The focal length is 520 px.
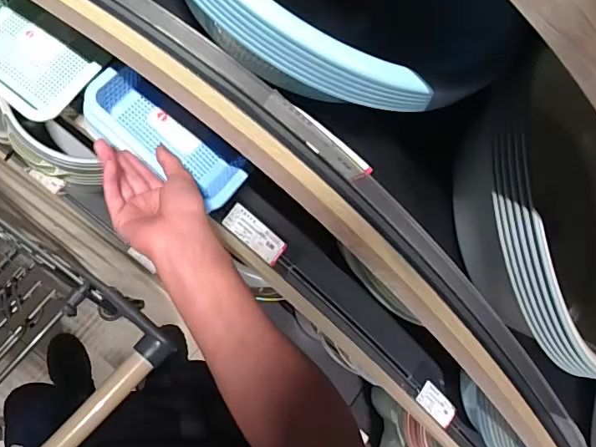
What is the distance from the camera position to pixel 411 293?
1.510ft

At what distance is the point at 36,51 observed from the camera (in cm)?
63.7

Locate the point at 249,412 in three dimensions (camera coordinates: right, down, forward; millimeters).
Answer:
(-33, 153, 403)

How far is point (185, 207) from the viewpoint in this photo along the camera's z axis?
457 millimetres

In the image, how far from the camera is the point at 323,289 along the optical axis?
0.764 metres

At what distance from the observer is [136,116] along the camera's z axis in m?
0.600

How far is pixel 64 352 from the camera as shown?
1214mm

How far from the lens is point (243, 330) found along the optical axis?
0.415 meters

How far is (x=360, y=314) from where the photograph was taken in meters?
0.776

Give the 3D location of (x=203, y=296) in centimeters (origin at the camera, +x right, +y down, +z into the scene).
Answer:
(-7.9, 6.1, 42.5)

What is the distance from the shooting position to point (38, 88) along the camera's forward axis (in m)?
0.624
